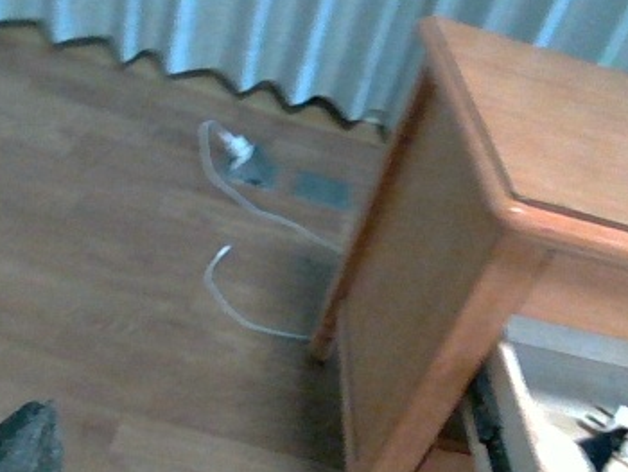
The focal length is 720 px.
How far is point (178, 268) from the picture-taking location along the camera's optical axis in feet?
3.75

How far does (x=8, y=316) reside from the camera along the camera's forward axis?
948mm

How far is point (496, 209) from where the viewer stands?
0.47m

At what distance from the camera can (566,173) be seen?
1.730ft

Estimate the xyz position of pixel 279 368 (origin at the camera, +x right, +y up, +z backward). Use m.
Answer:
(-0.051, -0.192, -1.023)

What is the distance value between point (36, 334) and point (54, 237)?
22.5 centimetres

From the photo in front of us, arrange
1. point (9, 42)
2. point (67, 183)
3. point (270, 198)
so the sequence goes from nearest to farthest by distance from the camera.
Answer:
point (67, 183) < point (270, 198) < point (9, 42)

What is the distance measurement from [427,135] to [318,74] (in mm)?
1038

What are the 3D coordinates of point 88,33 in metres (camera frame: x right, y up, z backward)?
(-0.536, 0.480, -1.701)

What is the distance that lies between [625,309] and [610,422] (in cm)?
15.8

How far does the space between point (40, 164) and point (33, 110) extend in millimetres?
207

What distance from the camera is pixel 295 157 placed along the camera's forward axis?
5.226ft

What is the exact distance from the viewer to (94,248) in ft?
3.68

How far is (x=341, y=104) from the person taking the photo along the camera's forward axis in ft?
5.87

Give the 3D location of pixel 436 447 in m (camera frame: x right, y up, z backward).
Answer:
(0.105, -0.183, -0.613)

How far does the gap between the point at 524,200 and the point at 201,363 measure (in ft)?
2.06

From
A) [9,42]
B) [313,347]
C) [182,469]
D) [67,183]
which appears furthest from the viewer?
[9,42]

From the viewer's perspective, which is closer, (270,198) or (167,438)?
(167,438)

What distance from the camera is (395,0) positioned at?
1.61 metres

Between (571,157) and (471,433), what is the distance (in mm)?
223

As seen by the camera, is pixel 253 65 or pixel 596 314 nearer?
pixel 596 314

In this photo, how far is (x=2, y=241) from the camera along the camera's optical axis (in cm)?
107.0

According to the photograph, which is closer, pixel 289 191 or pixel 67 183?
pixel 67 183
